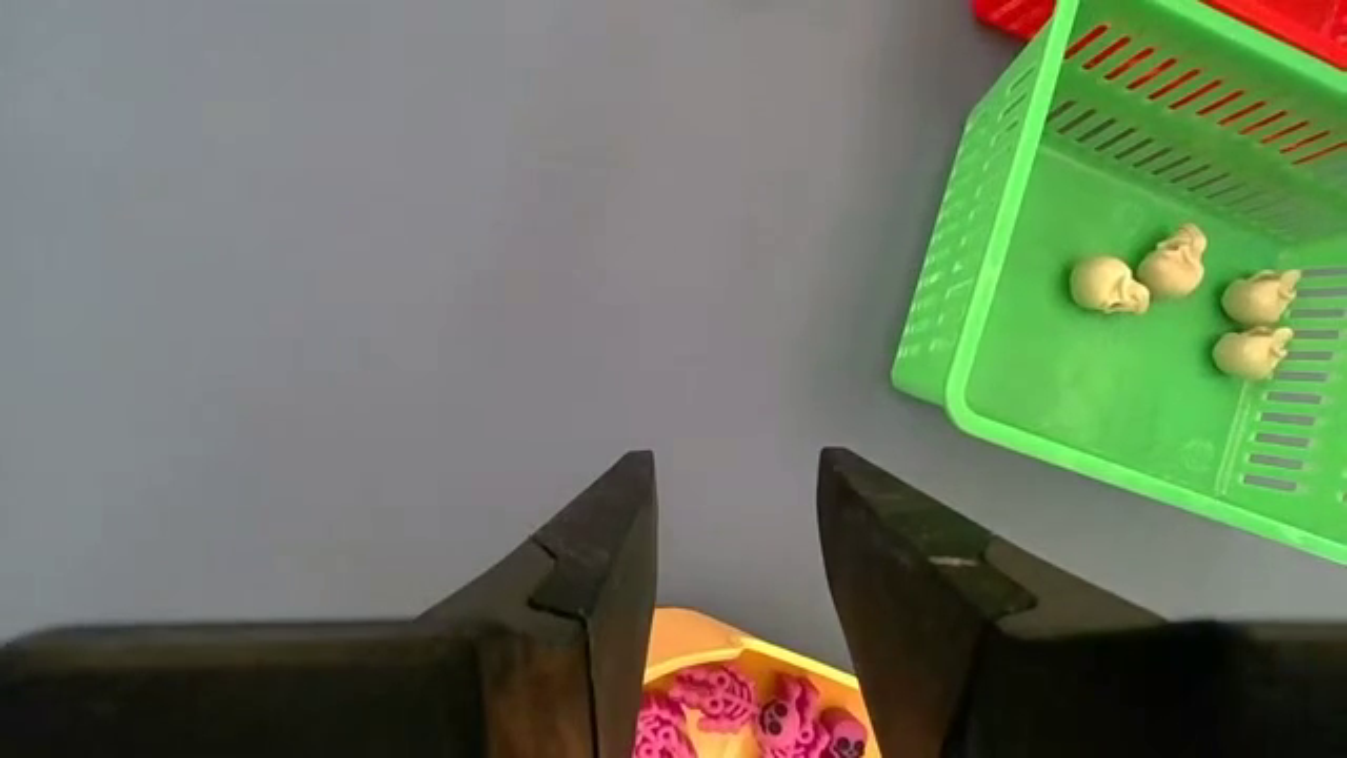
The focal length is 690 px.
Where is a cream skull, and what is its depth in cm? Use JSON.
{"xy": [1106, 291], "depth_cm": 20.1}
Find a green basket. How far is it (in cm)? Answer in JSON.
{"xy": [1158, 123], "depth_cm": 19.0}
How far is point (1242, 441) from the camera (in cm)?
22.0
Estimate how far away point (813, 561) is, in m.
0.201
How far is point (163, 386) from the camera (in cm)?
17.2
